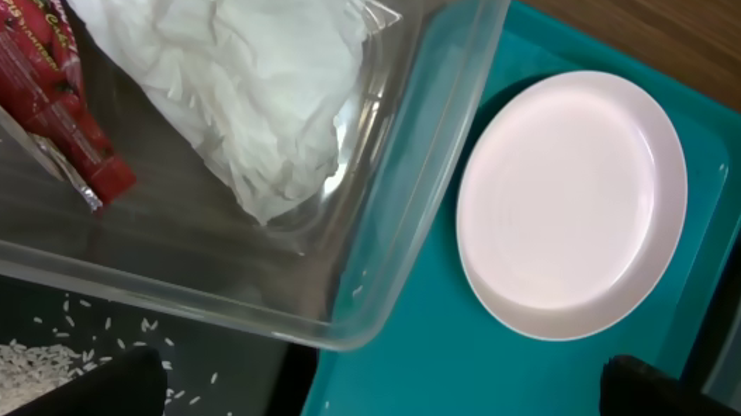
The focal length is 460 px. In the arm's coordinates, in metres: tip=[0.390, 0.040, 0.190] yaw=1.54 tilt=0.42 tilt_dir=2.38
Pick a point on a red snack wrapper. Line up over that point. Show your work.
Red snack wrapper: at (4, 38)
Where the gripper would land: (293, 219)
Error right in the image ≈ -0.125 m
Error up in the image ≈ 0.088 m
Image right, in the arm's axes = (cos(yaw), sin(yaw)) = (cos(1.54), sin(1.54)) = (0.031, 1.000)
Image up, in the arm's axes = (-sin(yaw), cos(yaw)) = (-1.000, 0.031)
Move = error right × image right + error up × image up = -0.125 × (0.031, 1.000) + 0.088 × (-1.000, 0.031) = (-0.092, -0.122) m
Target = tip + move = (0.390, 0.040) + (-0.092, -0.122) = (0.298, -0.082) m
Distance to move = √((-0.092)² + (-0.122)²) = 0.153 m
Lined up before moving (within 0.02 m)? 0.153 ≥ 0.02, so no
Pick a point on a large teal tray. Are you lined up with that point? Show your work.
Large teal tray: at (457, 391)
Where the gripper would land: (293, 219)
Error right in the image ≈ 0.116 m
Error up in the image ≈ -0.132 m
Image right, in the arm's axes = (cos(yaw), sin(yaw)) = (cos(1.54), sin(1.54)) = (0.031, 1.000)
Image up, in the arm's axes = (-sin(yaw), cos(yaw)) = (-1.000, 0.031)
Move = error right × image right + error up × image up = 0.116 × (0.031, 1.000) + (-0.132) × (-1.000, 0.031) = (0.136, 0.112) m
Target = tip + move = (0.390, 0.040) + (0.136, 0.112) = (0.526, 0.152) m
Distance to move = √(0.136² + 0.112²) = 0.176 m
Lined up (within 0.02 m)? 0.176 ≥ 0.02, so no
